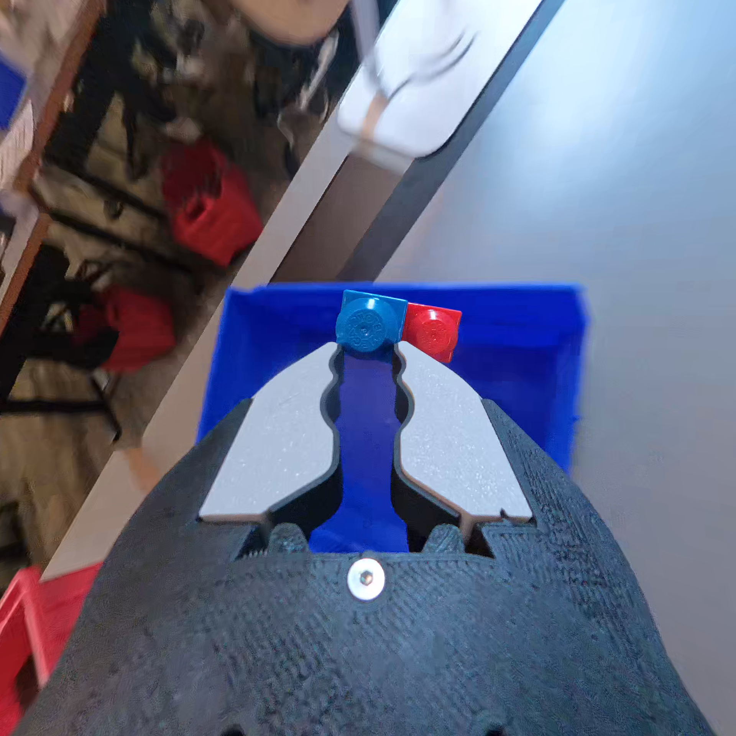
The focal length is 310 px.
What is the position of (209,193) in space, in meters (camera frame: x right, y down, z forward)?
(-0.671, -0.739, 1.304)

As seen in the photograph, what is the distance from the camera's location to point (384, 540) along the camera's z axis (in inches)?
11.08

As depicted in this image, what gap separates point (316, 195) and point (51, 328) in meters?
1.814

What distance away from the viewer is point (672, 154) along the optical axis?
0.236 metres

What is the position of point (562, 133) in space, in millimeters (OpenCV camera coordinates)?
(172, -207, 273)

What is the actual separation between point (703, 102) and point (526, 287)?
8.99 inches

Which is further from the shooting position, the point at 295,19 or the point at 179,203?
the point at 179,203

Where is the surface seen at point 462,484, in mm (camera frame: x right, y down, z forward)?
(21, 26, 70)

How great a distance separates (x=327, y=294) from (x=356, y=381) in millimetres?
115

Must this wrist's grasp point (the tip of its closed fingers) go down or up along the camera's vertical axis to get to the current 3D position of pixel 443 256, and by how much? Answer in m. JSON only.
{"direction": "up", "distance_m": 0.103}

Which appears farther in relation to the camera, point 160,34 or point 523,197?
point 160,34

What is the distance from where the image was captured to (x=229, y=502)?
0.065 metres

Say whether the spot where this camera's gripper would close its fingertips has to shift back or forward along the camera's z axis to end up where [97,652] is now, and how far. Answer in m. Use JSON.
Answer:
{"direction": "back", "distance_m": 0.100}

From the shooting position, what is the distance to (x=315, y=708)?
38 mm

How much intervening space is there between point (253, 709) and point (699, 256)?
1.105 ft

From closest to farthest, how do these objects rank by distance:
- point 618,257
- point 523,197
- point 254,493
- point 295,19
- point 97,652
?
point 97,652 → point 254,493 → point 295,19 → point 618,257 → point 523,197

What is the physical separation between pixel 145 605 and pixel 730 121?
0.408 meters

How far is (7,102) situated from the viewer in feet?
3.221

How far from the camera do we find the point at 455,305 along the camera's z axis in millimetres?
217

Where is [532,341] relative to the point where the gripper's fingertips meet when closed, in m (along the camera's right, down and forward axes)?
(0.133, -0.013, 0.106)

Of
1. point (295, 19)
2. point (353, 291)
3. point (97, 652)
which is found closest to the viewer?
point (97, 652)

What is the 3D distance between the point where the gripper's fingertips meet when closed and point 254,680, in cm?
11.6

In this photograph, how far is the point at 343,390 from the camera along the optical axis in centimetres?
34.0

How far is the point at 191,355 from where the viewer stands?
1.528ft

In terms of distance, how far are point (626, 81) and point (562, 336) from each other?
0.228 meters

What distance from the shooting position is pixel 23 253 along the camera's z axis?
1.044 metres

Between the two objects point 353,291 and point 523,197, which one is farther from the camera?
point 523,197
